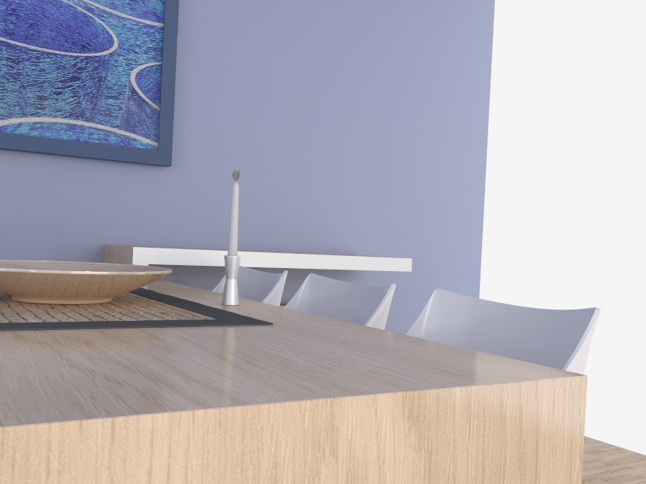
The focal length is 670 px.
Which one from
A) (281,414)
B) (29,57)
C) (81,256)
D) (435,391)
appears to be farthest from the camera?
(81,256)

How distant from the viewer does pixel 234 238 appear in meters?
1.68

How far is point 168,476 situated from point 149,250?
1.96 metres

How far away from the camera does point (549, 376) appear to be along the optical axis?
2.91ft

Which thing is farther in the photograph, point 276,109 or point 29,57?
point 276,109

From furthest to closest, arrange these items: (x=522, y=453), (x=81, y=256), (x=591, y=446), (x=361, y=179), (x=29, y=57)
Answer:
(x=361, y=179)
(x=591, y=446)
(x=81, y=256)
(x=29, y=57)
(x=522, y=453)

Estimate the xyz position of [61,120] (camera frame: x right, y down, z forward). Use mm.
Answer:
(-1046, -487, 2698)

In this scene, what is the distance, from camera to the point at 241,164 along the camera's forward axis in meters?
3.17

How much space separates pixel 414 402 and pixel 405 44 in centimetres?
318

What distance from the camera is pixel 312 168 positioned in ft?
11.1

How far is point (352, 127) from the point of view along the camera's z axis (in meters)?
3.49

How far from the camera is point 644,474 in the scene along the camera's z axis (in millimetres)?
2739

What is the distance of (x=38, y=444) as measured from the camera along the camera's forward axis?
0.55 metres

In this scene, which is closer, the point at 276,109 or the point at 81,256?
the point at 81,256

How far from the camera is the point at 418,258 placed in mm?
3729

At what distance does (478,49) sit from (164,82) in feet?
6.36

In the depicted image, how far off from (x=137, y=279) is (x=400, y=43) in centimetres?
259

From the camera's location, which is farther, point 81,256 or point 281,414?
point 81,256

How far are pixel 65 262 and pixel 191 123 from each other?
138 centimetres

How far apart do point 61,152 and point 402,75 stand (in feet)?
6.03

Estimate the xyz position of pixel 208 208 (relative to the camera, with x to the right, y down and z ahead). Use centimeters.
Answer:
(-53, -16, 309)

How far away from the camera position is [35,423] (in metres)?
0.55

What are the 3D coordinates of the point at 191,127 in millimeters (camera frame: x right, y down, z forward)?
(-595, -516, 3046)
